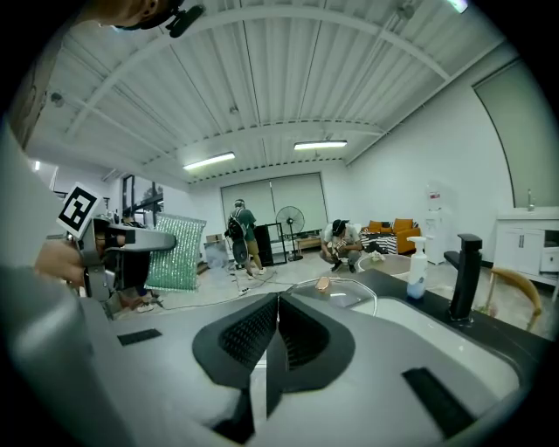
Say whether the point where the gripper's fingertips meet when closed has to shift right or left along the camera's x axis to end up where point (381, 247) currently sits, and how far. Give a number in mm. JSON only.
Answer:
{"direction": "right", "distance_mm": 2150}

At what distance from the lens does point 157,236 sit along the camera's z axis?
0.539 feet

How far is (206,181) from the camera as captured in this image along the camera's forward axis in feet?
13.39

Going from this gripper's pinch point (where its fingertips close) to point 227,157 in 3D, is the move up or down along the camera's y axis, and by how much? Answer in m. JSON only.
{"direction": "up", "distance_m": 1.535}

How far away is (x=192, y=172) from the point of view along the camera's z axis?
10.732 ft

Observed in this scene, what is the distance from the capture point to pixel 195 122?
1.60 m

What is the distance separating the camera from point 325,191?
13.478 feet

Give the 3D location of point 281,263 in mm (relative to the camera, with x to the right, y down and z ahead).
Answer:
(34, 888, 3277)

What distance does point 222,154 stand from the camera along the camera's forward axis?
2.36 metres

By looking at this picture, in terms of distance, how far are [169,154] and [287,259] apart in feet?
12.36

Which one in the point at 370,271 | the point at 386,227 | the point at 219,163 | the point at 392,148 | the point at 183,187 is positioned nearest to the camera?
the point at 370,271

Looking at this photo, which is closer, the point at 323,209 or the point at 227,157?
the point at 227,157

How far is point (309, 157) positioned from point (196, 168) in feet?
11.04

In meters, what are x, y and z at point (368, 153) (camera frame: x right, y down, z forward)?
(2.455, -2.106, 2.982)

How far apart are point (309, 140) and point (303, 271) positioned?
9.940 feet

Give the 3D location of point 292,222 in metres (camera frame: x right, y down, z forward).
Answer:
(0.314, -0.163, 3.473)

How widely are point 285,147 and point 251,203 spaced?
6.799 feet

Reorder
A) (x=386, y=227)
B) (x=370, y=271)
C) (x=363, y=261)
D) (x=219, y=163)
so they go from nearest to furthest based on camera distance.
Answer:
(x=370, y=271) < (x=363, y=261) < (x=386, y=227) < (x=219, y=163)

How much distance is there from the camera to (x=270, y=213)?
430.7 centimetres

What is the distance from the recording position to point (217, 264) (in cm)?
367.2

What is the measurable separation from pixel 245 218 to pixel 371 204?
3.44 meters

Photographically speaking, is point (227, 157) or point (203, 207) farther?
point (203, 207)

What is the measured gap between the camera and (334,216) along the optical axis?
4137 mm

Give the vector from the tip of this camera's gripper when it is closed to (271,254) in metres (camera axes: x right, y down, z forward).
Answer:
(-0.223, 0.606, 3.156)

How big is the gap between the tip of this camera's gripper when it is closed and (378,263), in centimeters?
158.1

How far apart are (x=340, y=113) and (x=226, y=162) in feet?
9.76
